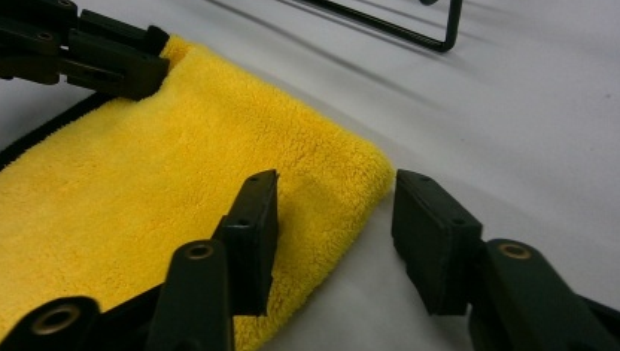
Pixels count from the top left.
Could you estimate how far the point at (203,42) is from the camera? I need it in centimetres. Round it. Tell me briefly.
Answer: Around 19 cm.
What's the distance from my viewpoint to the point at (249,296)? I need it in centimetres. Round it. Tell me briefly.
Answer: Around 7 cm.
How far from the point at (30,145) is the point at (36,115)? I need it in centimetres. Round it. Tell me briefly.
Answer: The distance is about 6 cm.
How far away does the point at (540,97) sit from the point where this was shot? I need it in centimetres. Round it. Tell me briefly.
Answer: Depth: 12 cm.
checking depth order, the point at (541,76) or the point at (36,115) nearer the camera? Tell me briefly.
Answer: The point at (541,76) sits closer.
